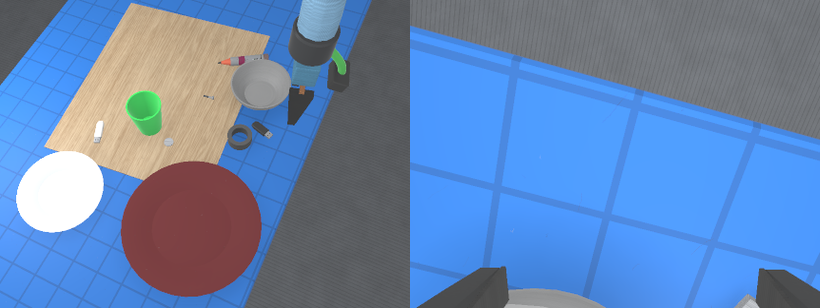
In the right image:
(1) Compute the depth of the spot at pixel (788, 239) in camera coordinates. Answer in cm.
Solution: It's about 13.8cm away.
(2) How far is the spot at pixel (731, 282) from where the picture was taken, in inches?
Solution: That's 5.7in.
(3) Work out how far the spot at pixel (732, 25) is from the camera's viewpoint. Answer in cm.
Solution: It's about 79.1cm away.
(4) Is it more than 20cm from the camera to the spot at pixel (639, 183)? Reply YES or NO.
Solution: NO.
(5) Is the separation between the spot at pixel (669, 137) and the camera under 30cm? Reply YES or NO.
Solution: YES.
